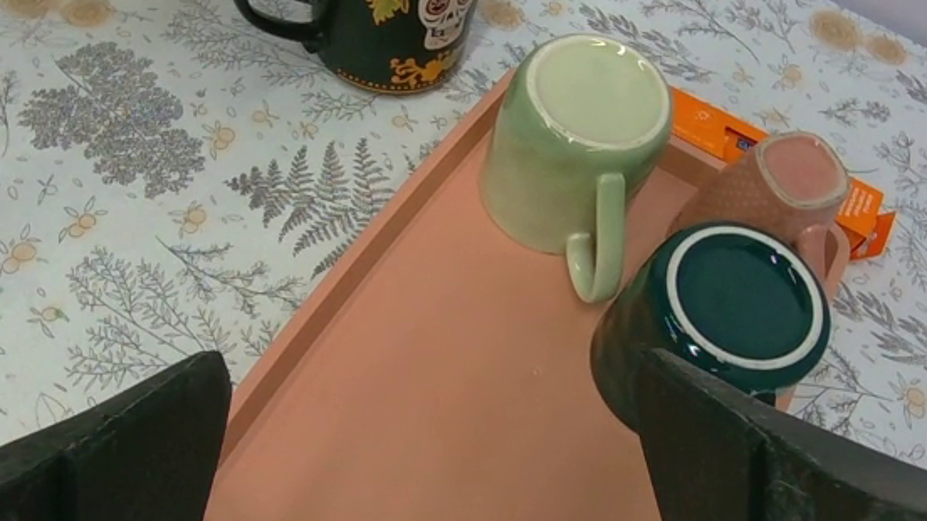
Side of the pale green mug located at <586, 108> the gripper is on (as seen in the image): left
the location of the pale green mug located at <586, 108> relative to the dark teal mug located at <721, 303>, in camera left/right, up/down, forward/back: 2.0in left, 3.6in up and 1.4in forward
